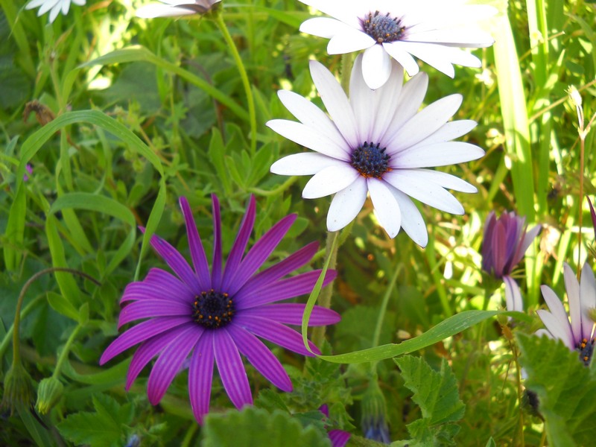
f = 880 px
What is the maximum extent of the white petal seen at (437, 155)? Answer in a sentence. The longest visible dimension of the white petal seen at (437, 155) is 2.5 cm.
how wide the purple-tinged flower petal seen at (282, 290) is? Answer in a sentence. Edge to edge, the purple-tinged flower petal seen at (282, 290) spans 0.6 cm.
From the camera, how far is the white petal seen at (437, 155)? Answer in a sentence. In this image, the depth of the white petal seen at (437, 155) is roughly 23.5 cm.
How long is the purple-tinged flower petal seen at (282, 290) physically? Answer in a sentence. The longest side of the purple-tinged flower petal seen at (282, 290) is approximately 3.0 cm.
